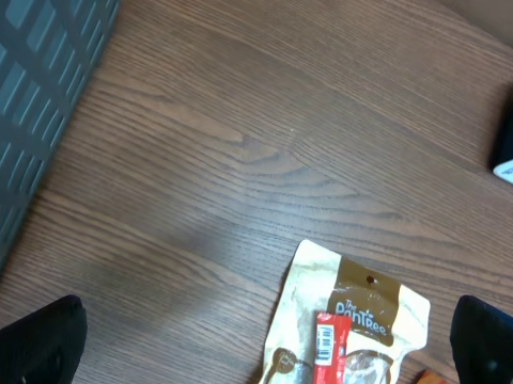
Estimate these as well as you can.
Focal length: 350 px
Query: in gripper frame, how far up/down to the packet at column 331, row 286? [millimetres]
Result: down by 149
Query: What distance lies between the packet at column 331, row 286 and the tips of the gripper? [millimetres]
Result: 244
